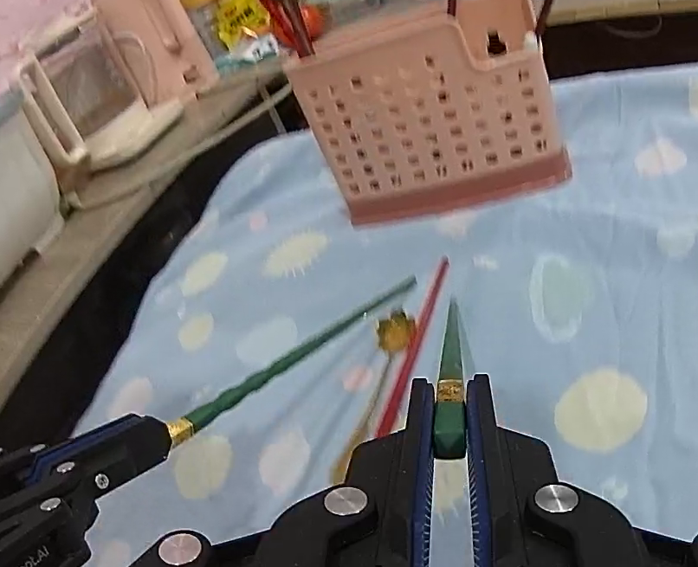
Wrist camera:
[request] Is point (x=638, y=78) set back farther from the camera than point (x=617, y=357)?
[reply] yes
[request] What is the depth value of point (x=475, y=203)?
[reply] 0.400 m
[request] Next, the distance between point (x=617, y=357) and point (x=133, y=458).
[reply] 0.232 m
[request] Point (x=391, y=349) is how far from the camera?
[reply] 0.328 m
